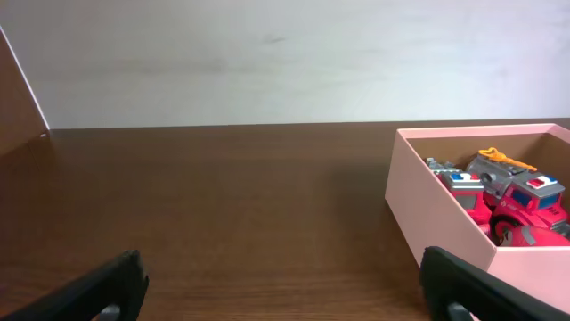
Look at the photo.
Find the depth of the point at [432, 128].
about 34.7 cm
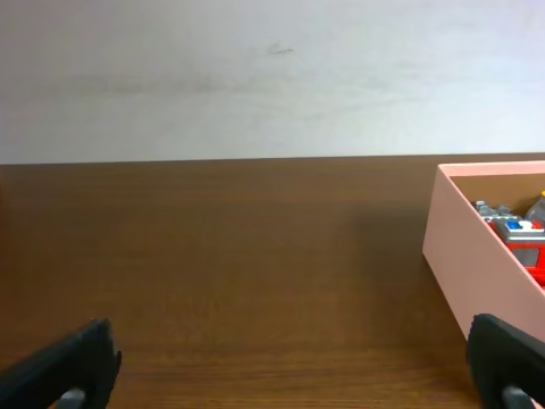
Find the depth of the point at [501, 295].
about 22.1 cm
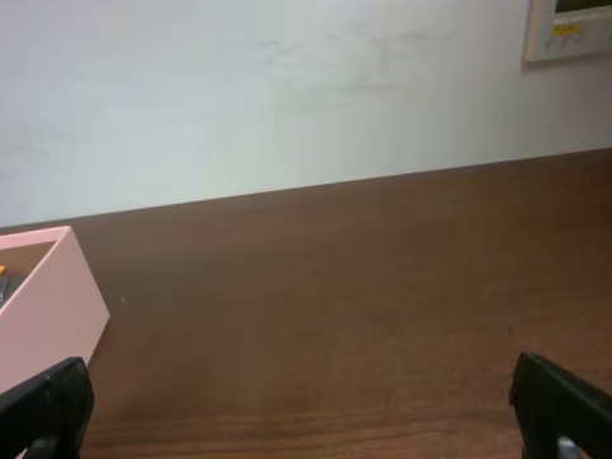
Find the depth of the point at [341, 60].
about 55.5 cm
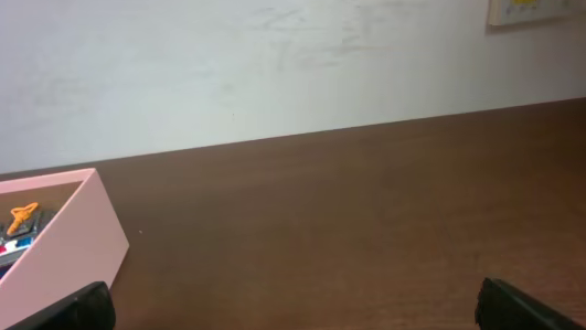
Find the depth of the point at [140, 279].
about 35.6 cm
